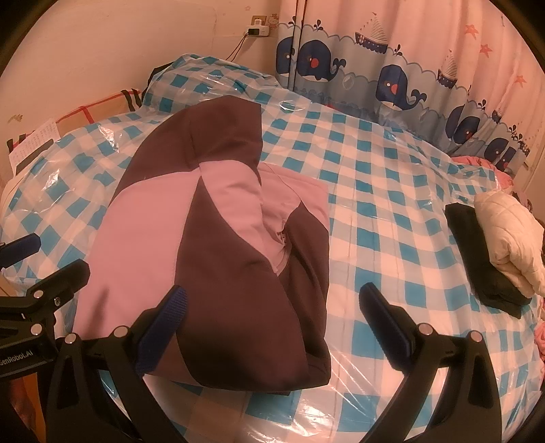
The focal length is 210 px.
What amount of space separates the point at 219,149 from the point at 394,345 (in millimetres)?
218

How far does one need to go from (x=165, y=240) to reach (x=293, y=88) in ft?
3.300

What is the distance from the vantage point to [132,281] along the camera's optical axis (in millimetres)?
131

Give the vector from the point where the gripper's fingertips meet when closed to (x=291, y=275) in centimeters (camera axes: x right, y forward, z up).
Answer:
(1.5, 6.5, -1.0)

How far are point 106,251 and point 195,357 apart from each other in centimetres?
13.1

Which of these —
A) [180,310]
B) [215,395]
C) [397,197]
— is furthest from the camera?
[397,197]

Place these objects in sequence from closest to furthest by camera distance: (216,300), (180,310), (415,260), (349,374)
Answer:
(180,310) → (216,300) → (349,374) → (415,260)

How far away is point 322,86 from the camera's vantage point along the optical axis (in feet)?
2.836

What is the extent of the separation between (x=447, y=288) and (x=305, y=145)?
1.931ft

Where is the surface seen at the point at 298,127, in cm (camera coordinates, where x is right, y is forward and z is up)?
(8.9, 70.4, 36.3)

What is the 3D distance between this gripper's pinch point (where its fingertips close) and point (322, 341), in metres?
0.066

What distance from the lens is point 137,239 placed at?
0.151m

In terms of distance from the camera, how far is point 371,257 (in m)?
0.371

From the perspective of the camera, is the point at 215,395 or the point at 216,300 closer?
the point at 216,300

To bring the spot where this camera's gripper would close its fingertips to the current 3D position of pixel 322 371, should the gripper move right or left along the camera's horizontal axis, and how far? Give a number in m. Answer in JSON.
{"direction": "right", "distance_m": 0.033}

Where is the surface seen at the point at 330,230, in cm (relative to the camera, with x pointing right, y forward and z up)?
(11.5, 41.3, -0.9)

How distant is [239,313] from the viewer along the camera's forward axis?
0.129 meters

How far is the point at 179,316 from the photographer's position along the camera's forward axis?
0.095 metres

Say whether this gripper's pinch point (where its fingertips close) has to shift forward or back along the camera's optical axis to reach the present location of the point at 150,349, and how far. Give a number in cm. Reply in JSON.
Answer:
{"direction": "back", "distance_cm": 6.7}

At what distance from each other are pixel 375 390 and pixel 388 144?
773 millimetres

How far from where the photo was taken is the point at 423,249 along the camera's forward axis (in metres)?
0.403

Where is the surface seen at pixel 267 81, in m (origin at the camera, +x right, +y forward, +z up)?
(-0.029, 0.727, 0.610)

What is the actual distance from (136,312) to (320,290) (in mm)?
160

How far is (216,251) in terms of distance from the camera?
0.497 ft

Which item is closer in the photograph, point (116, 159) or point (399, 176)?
point (116, 159)

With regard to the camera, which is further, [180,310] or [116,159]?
[116,159]

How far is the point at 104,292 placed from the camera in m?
0.127
